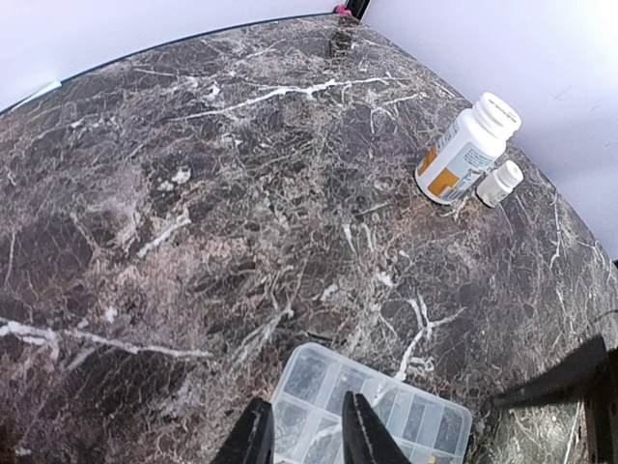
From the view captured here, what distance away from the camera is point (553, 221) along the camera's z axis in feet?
1.20

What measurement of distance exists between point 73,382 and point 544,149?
677mm

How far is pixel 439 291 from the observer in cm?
24.2

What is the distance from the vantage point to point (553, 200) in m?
0.40

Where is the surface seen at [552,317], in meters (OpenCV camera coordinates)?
(0.266, 0.089, 0.272)

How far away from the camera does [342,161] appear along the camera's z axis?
0.28 metres

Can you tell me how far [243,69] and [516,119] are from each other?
0.869ft

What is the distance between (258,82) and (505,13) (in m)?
0.44

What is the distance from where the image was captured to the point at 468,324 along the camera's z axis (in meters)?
0.23

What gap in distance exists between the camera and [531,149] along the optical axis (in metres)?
0.48

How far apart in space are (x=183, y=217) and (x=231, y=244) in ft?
0.12

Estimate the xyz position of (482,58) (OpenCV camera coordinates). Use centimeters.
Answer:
(31.5, -30.3, 46.1)

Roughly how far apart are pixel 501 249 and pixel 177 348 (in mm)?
303

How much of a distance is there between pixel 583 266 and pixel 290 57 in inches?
18.87

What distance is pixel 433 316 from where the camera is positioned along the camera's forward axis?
229mm

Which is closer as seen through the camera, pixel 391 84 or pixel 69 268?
pixel 69 268

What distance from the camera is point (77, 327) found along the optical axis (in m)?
0.15

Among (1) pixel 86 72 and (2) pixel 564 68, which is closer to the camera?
(1) pixel 86 72

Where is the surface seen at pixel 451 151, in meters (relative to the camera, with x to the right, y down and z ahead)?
(0.126, -0.069, 0.253)

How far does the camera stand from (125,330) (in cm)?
16.3

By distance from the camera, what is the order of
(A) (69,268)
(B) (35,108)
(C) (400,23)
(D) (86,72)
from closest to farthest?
(A) (69,268) < (B) (35,108) < (D) (86,72) < (C) (400,23)

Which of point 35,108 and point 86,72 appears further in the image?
point 86,72

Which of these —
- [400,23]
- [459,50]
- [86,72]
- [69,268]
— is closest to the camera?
[69,268]
